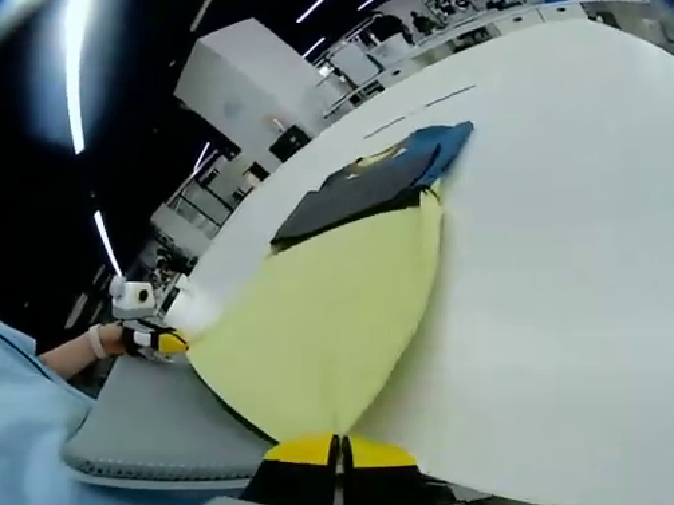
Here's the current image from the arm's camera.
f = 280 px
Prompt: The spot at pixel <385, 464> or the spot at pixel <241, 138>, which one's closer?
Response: the spot at pixel <385, 464>

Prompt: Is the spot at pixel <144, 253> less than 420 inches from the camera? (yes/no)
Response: yes

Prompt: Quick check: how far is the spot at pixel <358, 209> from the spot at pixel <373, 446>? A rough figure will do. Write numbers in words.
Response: ten inches

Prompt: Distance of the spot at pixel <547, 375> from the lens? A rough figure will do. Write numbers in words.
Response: four inches

